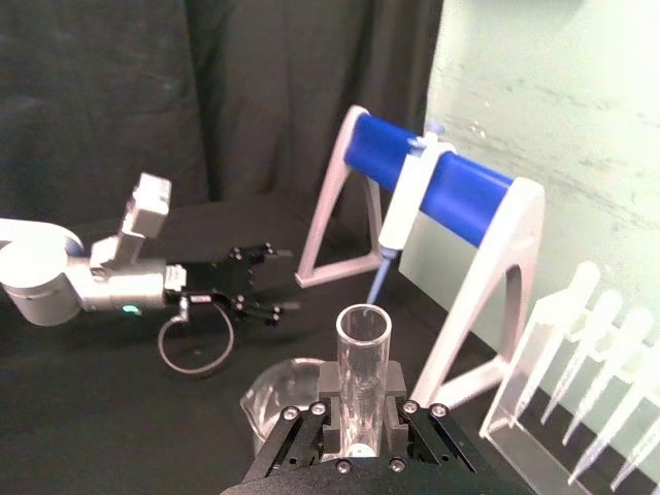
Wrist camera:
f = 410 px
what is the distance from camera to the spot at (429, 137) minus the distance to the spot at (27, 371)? -62 millimeters
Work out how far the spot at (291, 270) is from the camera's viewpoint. 689 millimeters
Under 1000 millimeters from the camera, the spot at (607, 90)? yes
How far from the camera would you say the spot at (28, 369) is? 476 millimeters
